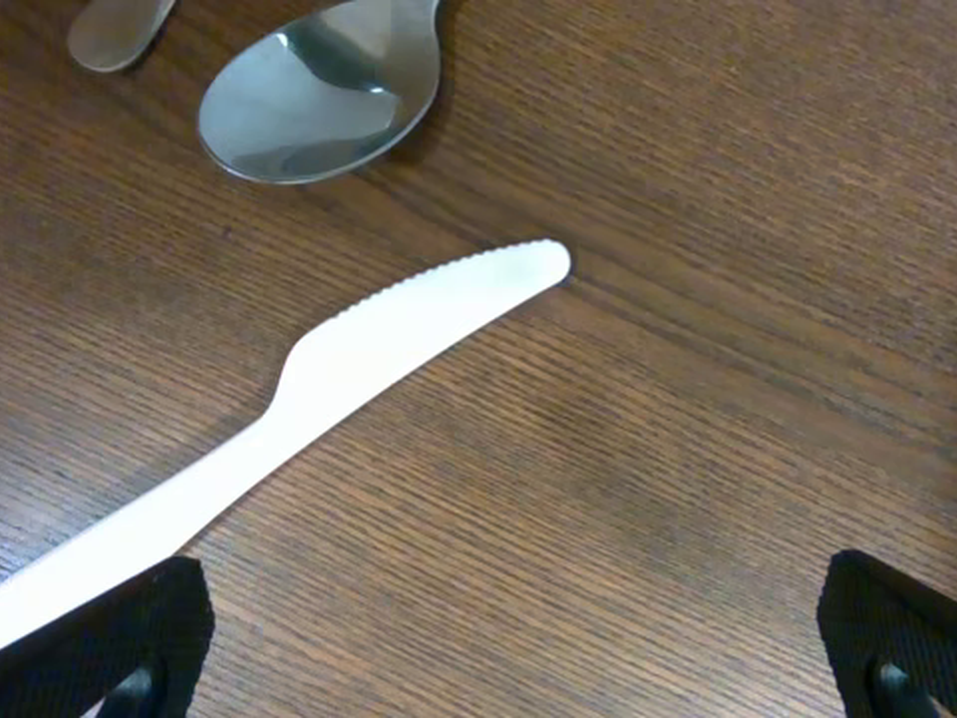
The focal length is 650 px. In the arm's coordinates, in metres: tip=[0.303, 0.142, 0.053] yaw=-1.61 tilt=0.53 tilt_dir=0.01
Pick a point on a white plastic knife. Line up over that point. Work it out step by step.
White plastic knife: pixel (387, 336)
Going straight down, the gripper lands at: (524, 516)
Error right in the picture: about -0.034 m
Error up in the picture: about 0.044 m
Picture right, in the arm's axes = (cos(yaw), sin(yaw)) = (cos(-1.61), sin(-1.61)) = (-0.039, -0.999)
Picture up, in the arm's axes = (-sin(yaw), cos(yaw)) = (0.999, -0.039)
Move = error right * picture right + error up * picture up = -0.034 * (-0.039, -0.999) + 0.044 * (0.999, -0.039) = (0.045, 0.032) m
Goal = tip + move = (0.303, 0.142) + (0.045, 0.032) = (0.348, 0.174) m
Distance to move = sqrt(0.045^2 + 0.032^2) = 0.055 m
Lined up to begin with (within 0.02 m)? 0.055 >= 0.02, so no
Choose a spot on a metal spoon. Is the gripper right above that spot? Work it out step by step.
Metal spoon: pixel (321, 96)
Going straight down, the gripper lands at: (524, 516)
Error right in the picture: about -0.048 m
Error up in the picture: about 0.098 m
Picture right, in the arm's axes = (cos(yaw), sin(yaw)) = (cos(-1.61), sin(-1.61)) = (-0.039, -0.999)
Picture up, in the arm's axes = (-sin(yaw), cos(yaw)) = (0.999, -0.039)
Move = error right * picture right + error up * picture up = -0.048 * (-0.039, -0.999) + 0.098 * (0.999, -0.039) = (0.100, 0.044) m
Goal = tip + move = (0.303, 0.142) + (0.100, 0.044) = (0.403, 0.186) m
Distance to move = sqrt(0.100^2 + 0.044^2) = 0.109 m
Lined up (within 0.02 m)? 0.109 >= 0.02, so no
